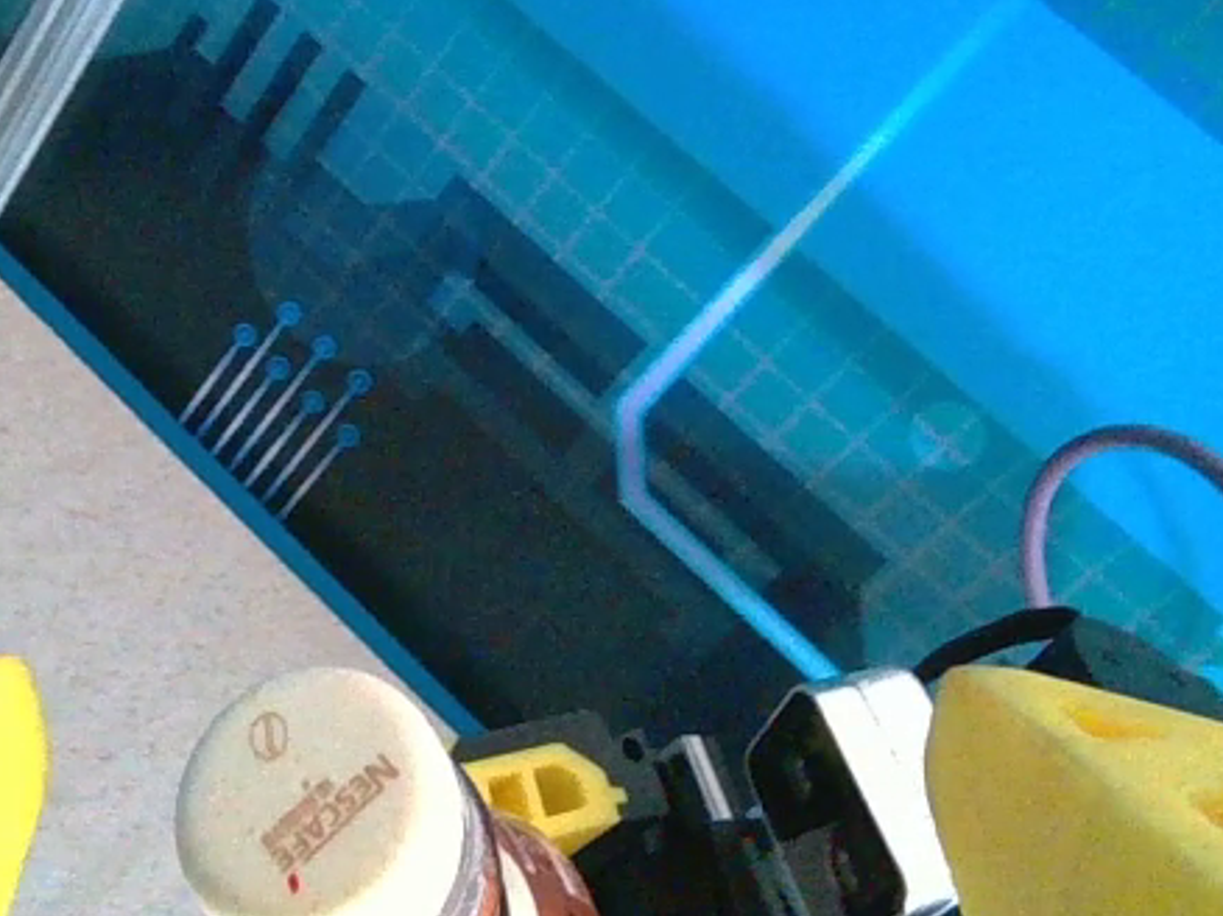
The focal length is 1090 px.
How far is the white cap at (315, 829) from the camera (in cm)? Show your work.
Physical size ~ 3.1 cm
Opposite edges: (201, 906), (442, 744)
Size in the image = sqrt((442 - 201)**2 + (906 - 744)**2) = 290 px
Depth = focal length * physical size / size in the image = 1090 * 3.1 / 290 = 11.7 cm
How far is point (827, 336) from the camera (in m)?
0.68
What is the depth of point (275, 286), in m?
0.81
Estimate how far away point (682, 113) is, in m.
0.68
